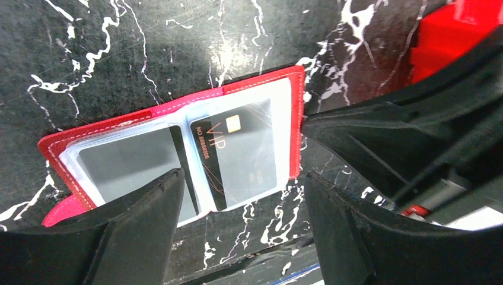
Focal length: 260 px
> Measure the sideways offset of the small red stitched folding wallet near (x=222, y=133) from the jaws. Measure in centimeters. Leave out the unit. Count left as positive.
+1.3
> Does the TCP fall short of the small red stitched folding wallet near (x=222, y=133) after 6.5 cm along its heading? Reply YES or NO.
NO
